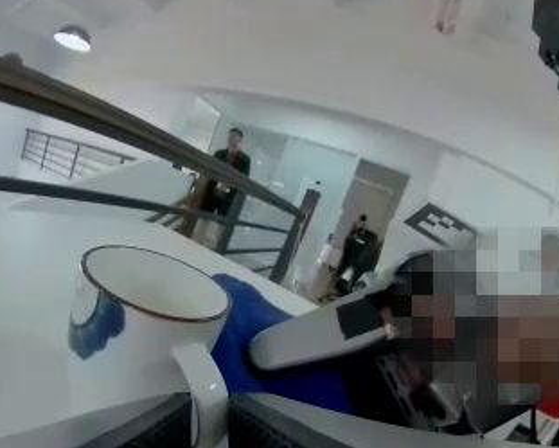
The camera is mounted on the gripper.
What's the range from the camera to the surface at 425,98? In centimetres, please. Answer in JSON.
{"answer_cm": 283.7}
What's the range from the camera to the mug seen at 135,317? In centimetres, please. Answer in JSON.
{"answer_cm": 9.7}
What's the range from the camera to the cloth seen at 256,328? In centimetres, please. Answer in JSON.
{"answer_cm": 16.1}
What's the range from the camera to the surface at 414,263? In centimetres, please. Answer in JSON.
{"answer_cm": 17.0}
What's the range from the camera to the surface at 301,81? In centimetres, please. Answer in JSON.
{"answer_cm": 316.8}
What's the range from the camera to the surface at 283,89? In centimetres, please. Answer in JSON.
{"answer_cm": 322.5}
